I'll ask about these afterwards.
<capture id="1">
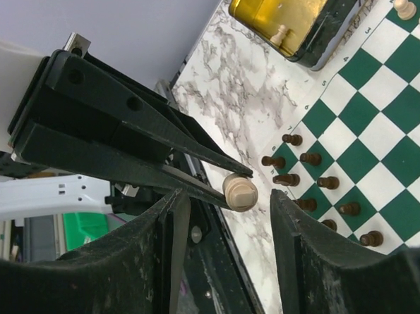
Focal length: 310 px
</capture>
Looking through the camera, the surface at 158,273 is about 9.4cm away.
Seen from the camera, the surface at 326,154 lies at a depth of 35.5cm.
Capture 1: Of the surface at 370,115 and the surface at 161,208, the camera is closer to the surface at 161,208.
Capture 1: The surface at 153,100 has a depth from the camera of 21.2cm.
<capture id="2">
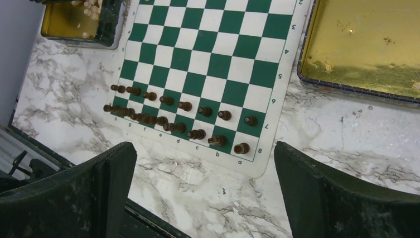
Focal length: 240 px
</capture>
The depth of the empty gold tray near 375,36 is 30.0cm.
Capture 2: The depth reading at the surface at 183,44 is 42.0cm.
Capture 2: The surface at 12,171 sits 51.9cm from the camera.
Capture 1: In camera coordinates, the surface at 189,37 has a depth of 66.7cm.
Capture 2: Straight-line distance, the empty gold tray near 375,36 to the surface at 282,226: 27.8cm.
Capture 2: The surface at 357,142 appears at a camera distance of 30.5cm.
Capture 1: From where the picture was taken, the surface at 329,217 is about 34.3cm away.
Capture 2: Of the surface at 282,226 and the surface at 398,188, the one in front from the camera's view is the surface at 398,188.
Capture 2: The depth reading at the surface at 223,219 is 37.1cm.
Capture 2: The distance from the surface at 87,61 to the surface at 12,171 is 28.5cm.
